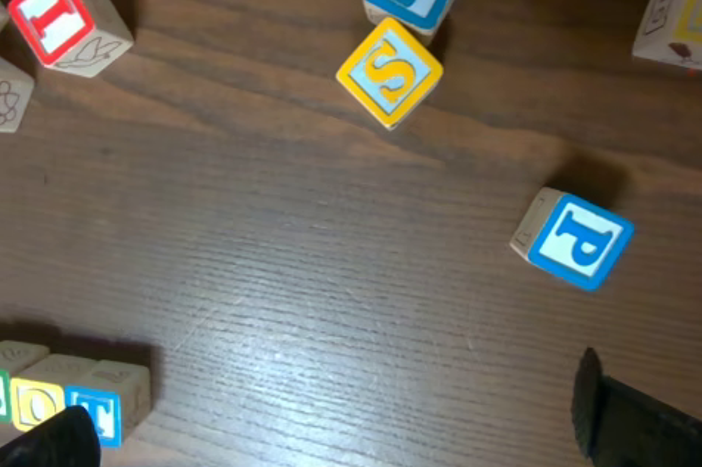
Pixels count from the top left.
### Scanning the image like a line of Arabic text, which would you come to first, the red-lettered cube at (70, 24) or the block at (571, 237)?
The block.

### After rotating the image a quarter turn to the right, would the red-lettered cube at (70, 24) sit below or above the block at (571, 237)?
Above.

